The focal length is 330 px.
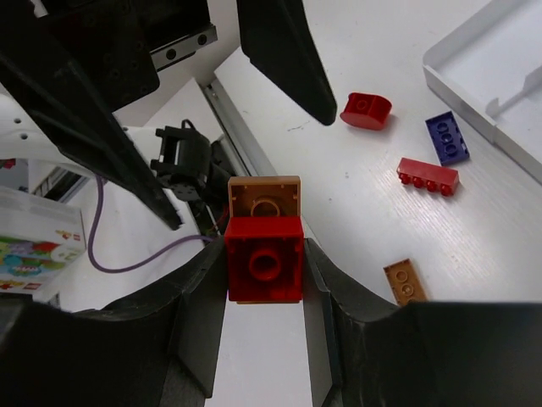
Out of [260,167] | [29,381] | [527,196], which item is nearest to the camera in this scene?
[29,381]

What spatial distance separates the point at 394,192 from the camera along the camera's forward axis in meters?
0.420

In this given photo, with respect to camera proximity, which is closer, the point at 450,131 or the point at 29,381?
the point at 29,381

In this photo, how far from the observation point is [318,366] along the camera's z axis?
0.263 ft

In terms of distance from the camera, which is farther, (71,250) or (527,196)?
(71,250)

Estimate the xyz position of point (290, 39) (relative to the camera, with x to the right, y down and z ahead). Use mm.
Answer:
(6, -73, 150)

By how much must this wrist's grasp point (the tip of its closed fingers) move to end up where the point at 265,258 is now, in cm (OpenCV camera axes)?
(0.0, 0.5, -0.9)

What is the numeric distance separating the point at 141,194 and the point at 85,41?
0.073 m

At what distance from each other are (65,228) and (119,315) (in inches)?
30.26

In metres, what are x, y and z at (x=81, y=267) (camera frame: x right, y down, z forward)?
(-0.420, 0.141, 0.702)

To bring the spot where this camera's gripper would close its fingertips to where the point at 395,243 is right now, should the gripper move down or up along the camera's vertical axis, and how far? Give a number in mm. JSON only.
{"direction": "down", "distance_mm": 32}

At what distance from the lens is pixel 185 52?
18.2cm

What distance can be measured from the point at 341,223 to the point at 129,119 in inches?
20.68

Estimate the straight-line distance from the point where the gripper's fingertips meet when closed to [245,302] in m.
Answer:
0.028

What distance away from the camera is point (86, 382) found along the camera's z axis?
45 mm

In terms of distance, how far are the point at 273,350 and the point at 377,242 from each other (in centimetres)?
19.3

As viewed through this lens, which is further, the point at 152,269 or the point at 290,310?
the point at 152,269

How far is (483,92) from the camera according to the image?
1.313 ft

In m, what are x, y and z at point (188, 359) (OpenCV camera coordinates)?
(-0.022, 0.039, 0.081)

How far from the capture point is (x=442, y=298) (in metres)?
0.357

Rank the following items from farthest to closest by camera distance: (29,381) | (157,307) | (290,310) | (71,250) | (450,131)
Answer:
1. (71,250)
2. (290,310)
3. (450,131)
4. (157,307)
5. (29,381)

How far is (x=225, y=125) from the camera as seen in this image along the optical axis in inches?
24.23

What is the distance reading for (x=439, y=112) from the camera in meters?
0.422

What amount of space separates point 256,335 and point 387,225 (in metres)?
0.228

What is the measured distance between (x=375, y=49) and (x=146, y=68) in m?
0.428

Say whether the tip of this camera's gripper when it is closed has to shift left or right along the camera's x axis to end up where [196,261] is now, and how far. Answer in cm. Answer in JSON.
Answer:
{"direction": "left", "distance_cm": 2.1}

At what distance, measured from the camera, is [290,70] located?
16.4cm
